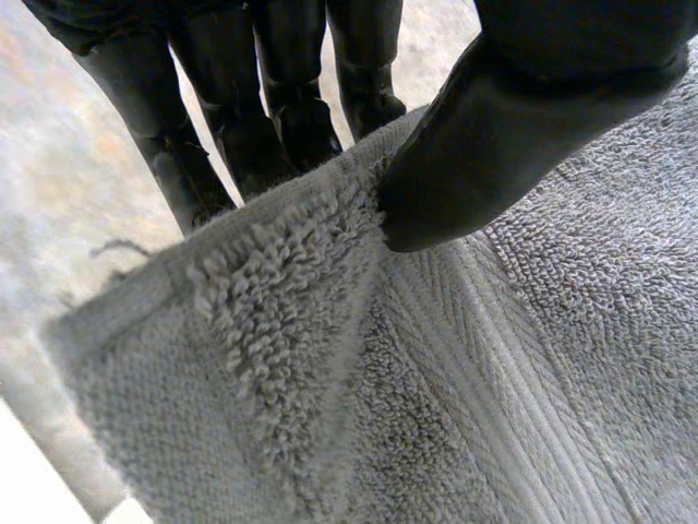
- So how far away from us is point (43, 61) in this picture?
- 0.544 m from the camera.
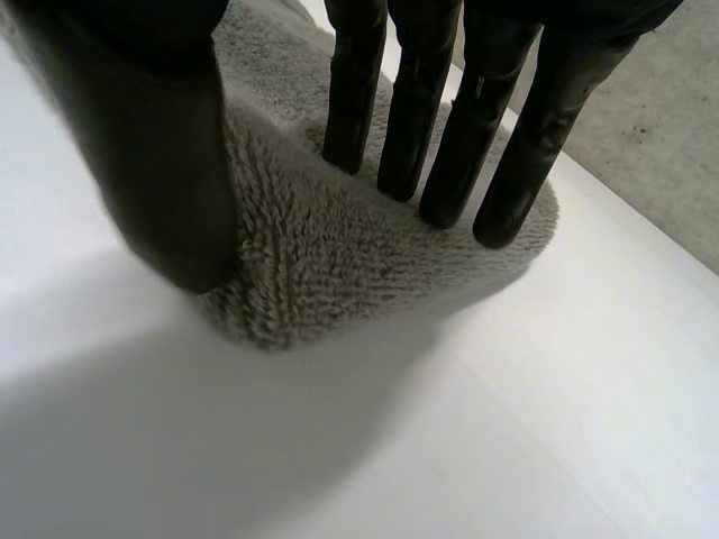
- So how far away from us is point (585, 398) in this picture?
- 0.189 m from the camera.
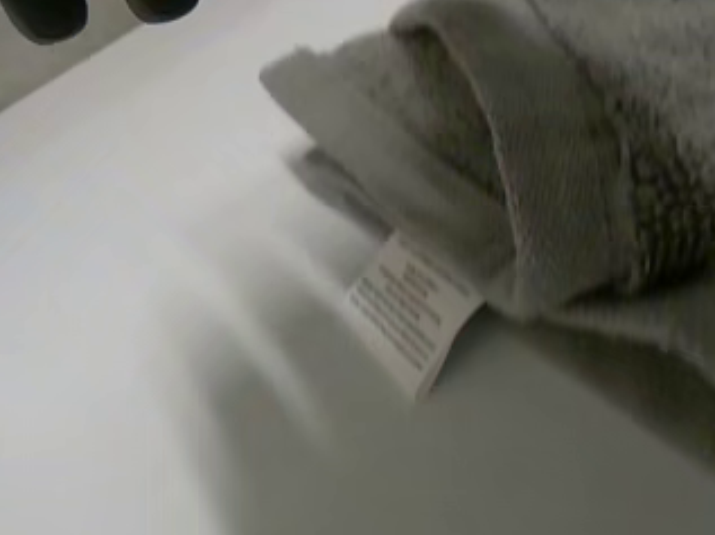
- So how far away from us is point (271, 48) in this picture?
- 0.525 m from the camera.
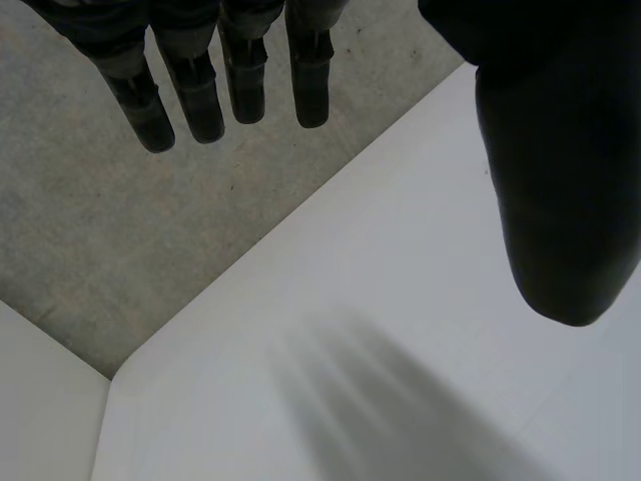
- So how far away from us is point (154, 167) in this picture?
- 0.607 m from the camera.
